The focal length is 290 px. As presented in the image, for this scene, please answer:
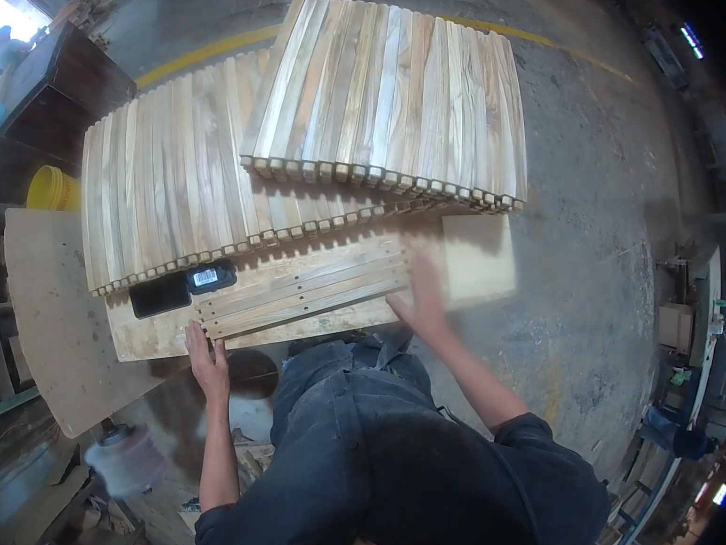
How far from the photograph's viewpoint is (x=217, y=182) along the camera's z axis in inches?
18.27

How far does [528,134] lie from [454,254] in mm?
1701

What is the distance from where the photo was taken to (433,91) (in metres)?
0.438

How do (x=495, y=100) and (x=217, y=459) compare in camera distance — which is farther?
(x=495, y=100)

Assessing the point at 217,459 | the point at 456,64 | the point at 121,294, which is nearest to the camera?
the point at 217,459

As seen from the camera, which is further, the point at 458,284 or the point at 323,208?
the point at 458,284

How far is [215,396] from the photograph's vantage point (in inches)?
18.27

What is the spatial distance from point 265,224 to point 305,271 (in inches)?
4.92

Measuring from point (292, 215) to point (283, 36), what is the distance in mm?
361

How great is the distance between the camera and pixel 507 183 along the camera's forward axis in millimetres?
439

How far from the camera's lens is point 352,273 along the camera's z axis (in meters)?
0.560

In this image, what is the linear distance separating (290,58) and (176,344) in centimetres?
62.4

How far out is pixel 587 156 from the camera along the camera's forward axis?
169.6 cm

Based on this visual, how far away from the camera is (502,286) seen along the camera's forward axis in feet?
2.033

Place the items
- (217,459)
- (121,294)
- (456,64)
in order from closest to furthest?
(217,459) < (456,64) < (121,294)

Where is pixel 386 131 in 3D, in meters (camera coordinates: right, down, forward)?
(0.042, -0.224, 0.425)

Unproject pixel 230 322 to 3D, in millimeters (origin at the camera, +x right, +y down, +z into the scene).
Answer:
(-259, 97, 522)

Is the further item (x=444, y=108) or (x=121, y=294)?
(x=121, y=294)

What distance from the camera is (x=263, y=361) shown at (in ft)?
4.475

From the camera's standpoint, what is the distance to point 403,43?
435mm

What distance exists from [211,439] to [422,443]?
1.297 ft

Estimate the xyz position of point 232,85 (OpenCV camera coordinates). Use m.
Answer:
(-0.255, -0.395, 0.466)

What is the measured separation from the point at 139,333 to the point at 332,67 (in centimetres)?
68.9
